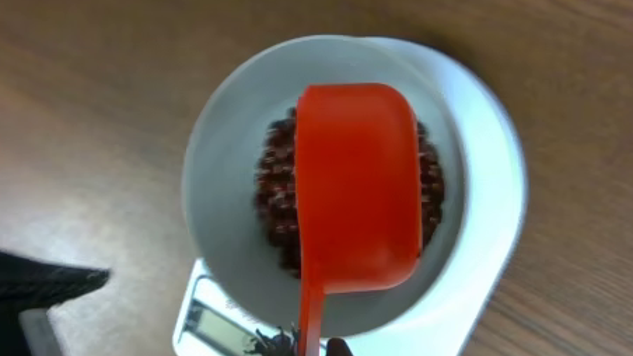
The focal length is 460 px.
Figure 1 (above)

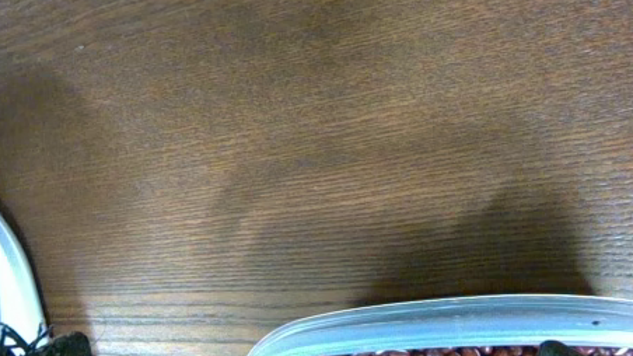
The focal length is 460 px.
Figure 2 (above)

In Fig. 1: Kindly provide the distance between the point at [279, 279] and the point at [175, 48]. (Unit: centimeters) Around 18.0 centimeters.
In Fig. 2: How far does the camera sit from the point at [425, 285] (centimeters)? Around 20.2 centimeters.
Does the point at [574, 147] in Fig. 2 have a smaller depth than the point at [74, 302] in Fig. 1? Yes.
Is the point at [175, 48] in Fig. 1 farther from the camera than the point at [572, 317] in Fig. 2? Yes.
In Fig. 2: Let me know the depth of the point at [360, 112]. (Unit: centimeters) Around 20.4 centimeters.
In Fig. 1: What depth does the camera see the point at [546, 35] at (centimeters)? Around 22.9 centimeters.
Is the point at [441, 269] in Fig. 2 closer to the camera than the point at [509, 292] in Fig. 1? Yes.
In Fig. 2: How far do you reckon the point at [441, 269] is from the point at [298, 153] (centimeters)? Around 8.3 centimeters.
